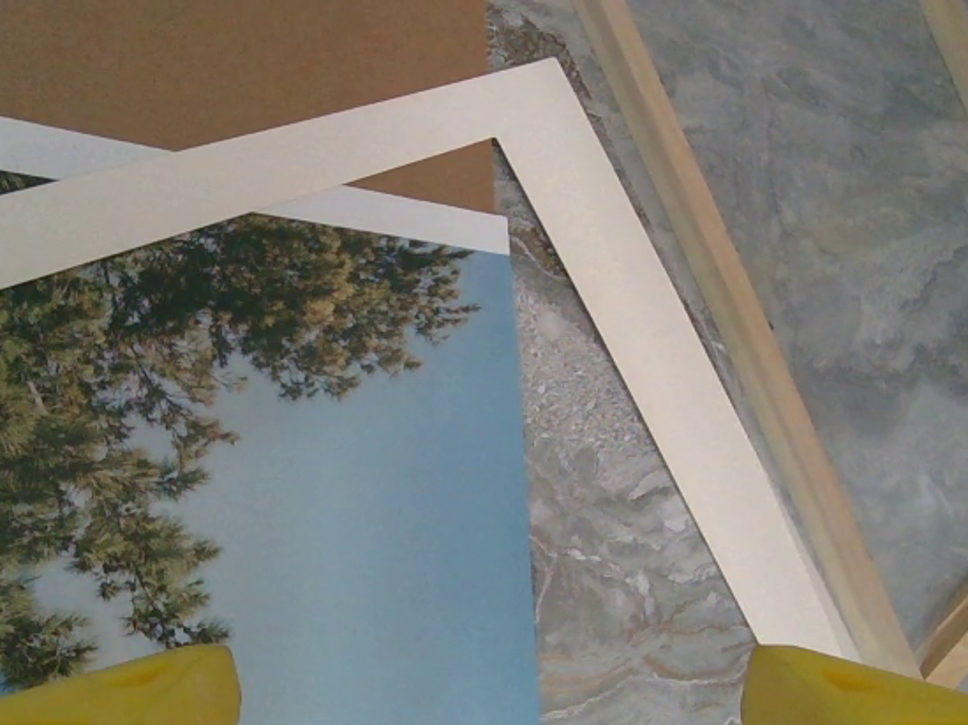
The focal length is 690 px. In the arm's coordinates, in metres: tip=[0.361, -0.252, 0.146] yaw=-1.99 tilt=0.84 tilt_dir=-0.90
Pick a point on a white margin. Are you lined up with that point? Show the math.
White margin: pixel (0, 242)
Where the gripper would land if it went straight down: (292, 651)
Offset right in the picture ≈ -0.088 m
Offset up in the picture ≈ 0.107 m
Picture right, in the arm's axes = (cos(yaw), sin(yaw)) = (cos(-1.99), sin(-1.99)) = (-0.407, -0.913)
Picture up, in the arm's axes = (-sin(yaw), cos(yaw)) = (0.913, -0.407)
Move = offset right × picture right + offset up × picture up = -0.088 × (-0.407, -0.913) + 0.107 × (0.913, -0.407) = (0.134, 0.037) m
Target = tip + move = (0.361, -0.252) + (0.134, 0.037) = (0.495, -0.215) m
Distance to move = √(0.134² + 0.037²) = 0.139 m
Lined up (within 0.02 m)? 0.139 ≥ 0.02, so no
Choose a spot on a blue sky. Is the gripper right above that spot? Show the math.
Blue sky: pixel (369, 582)
Where the gripper would land if it went straight down: (292, 651)
Offset right in the picture ≈ 0.023 m
Offset up in the picture ≈ 0.020 m
Picture right, in the arm's axes = (cos(yaw), sin(yaw)) = (cos(-1.99), sin(-1.99)) = (-0.407, -0.913)
Picture up, in the arm's axes = (-sin(yaw), cos(yaw)) = (0.913, -0.407)
Move = offset right × picture right + offset up × picture up = 0.023 × (-0.407, -0.913) + 0.020 × (0.913, -0.407) = (0.009, -0.029) m
Target = tip + move = (0.361, -0.252) + (0.009, -0.029) = (0.370, -0.281) m
Distance to move = √(0.009² + (-0.029)²) = 0.030 m
Lined up (within 0.02 m)? 0.030 ≥ 0.02, so no
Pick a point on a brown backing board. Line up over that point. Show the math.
Brown backing board: pixel (168, 74)
Where the gripper would land if it went straight down: (292, 651)
Offset right in the picture ≈ -0.054 m
Offset up in the picture ≈ 0.175 m
Picture right, in the arm's axes = (cos(yaw), sin(yaw)) = (cos(-1.99), sin(-1.99)) = (-0.407, -0.913)
Picture up, in the arm's axes = (-sin(yaw), cos(yaw)) = (0.913, -0.407)
Move = offset right × picture right + offset up × picture up = -0.054 × (-0.407, -0.913) + 0.175 × (0.913, -0.407) = (0.182, -0.022) m
Target = tip + move = (0.361, -0.252) + (0.182, -0.022) = (0.543, -0.274) m
Distance to move = √(0.182² + (-0.022)²) = 0.183 m
Lined up to begin with (within 0.02 m)? 0.183 ≥ 0.02, so no
